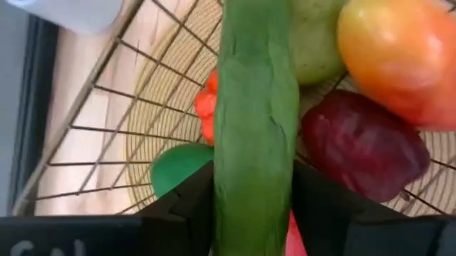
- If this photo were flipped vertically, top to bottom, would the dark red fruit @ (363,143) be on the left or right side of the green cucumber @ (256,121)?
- Right.
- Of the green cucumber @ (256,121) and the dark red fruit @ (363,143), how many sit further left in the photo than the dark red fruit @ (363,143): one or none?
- One.
